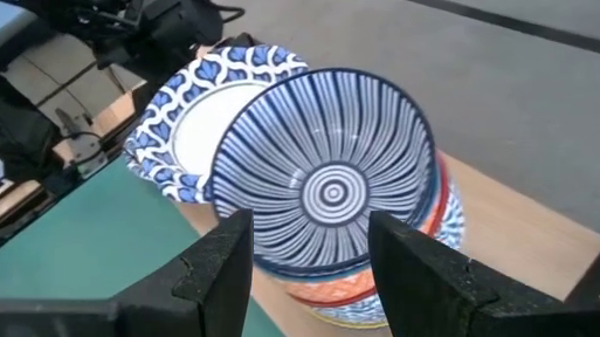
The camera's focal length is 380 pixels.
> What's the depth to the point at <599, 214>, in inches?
about 44.5 inches
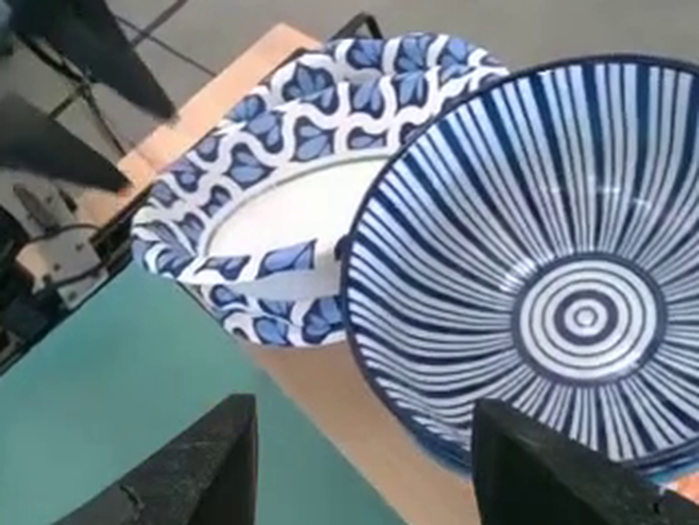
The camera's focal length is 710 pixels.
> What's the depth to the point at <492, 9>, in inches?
about 78.3 inches
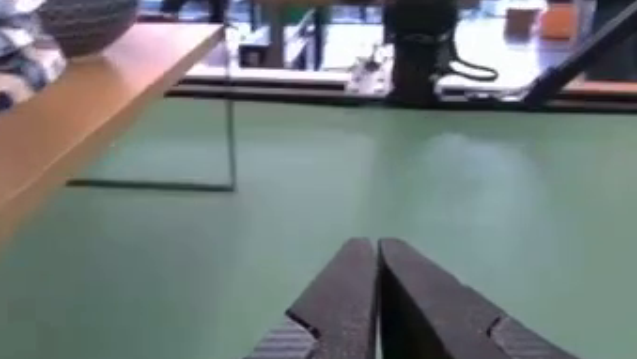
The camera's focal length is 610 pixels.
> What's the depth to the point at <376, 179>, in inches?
about 23.3 inches
